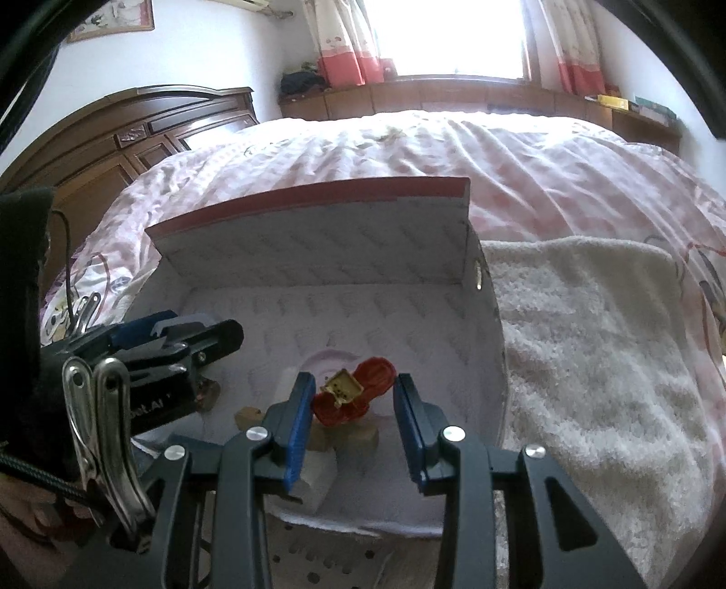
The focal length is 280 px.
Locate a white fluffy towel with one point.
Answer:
(590, 363)

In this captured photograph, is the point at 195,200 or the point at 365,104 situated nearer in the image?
the point at 195,200

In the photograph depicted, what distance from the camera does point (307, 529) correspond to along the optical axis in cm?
11.0

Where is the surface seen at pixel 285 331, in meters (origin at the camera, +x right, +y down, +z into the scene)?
(-0.049, 0.015, 0.205)

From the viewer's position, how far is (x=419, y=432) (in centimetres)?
7.7

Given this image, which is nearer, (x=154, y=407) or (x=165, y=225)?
(x=154, y=407)

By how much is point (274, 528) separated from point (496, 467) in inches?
4.76

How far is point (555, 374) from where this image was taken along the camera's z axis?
135 mm

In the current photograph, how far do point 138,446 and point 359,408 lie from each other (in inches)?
5.25

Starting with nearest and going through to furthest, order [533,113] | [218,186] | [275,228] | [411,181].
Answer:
[411,181] < [275,228] < [218,186] < [533,113]

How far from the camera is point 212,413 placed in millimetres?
171

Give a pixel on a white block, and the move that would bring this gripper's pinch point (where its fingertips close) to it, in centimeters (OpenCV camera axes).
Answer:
(318, 474), offset (-1.5, 3.4, -2.5)

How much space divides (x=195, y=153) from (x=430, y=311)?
82.9 centimetres

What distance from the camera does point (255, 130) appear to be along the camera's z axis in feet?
2.86

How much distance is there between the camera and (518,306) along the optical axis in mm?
172

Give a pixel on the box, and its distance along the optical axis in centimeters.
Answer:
(318, 245), 19.4 centimeters

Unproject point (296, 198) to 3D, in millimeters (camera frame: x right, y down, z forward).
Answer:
(-34, -71, 163)

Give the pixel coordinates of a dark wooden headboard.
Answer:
(136,132)

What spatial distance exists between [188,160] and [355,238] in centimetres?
72.8

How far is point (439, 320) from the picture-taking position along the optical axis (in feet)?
0.59

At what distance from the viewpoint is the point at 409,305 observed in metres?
0.19

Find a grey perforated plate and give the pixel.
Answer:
(327, 557)
